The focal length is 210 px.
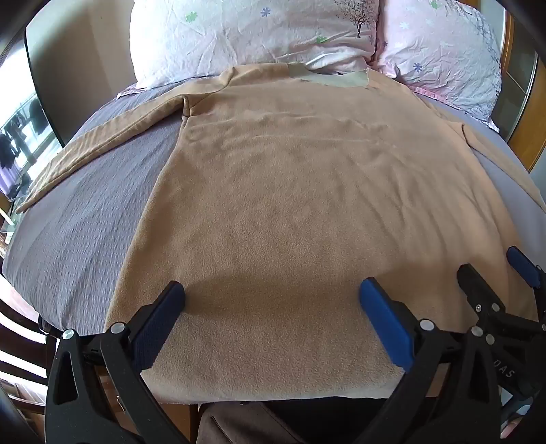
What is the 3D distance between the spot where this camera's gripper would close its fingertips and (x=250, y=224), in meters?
0.036

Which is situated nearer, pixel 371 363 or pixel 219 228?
pixel 371 363

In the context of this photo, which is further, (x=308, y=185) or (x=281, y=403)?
(x=308, y=185)

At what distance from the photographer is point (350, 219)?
13.8cm

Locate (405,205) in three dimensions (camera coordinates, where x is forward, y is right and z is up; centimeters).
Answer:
(14.5, 10.7, 1.3)

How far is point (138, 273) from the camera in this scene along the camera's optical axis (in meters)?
0.112

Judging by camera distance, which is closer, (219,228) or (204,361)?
(204,361)

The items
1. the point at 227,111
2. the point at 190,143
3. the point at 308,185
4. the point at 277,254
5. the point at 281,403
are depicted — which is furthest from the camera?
the point at 227,111

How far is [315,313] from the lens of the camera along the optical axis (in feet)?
0.344

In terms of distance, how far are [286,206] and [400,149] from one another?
15.2 cm

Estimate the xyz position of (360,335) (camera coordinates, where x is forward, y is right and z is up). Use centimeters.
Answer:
(9.6, 4.8, -6.2)

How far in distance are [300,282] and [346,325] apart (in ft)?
0.119

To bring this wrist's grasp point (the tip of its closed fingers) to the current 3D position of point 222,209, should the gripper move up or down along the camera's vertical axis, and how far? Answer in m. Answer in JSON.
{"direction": "up", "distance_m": 0.043}

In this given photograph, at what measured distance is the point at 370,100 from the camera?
26.4 cm

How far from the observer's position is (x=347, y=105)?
9.63 inches

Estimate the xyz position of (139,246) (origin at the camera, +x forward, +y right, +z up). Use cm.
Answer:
(12.0, -8.8, -1.6)

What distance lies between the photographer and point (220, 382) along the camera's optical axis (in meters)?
0.083

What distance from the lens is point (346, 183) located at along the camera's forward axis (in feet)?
0.515

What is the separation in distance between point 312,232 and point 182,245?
0.084m

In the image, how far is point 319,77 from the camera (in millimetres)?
320

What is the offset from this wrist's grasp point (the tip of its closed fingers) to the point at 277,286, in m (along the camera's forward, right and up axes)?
(-0.017, 0.003, -0.001)

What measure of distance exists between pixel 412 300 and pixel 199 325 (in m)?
0.127

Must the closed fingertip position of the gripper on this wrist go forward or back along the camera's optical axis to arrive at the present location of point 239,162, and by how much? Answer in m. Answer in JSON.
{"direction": "forward", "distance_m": 0.040}

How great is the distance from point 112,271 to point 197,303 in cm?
7.7

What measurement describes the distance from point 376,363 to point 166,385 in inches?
4.61

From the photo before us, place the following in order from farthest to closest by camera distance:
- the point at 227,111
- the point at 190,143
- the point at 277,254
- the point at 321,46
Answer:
the point at 321,46
the point at 227,111
the point at 190,143
the point at 277,254

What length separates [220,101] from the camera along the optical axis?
0.768 ft
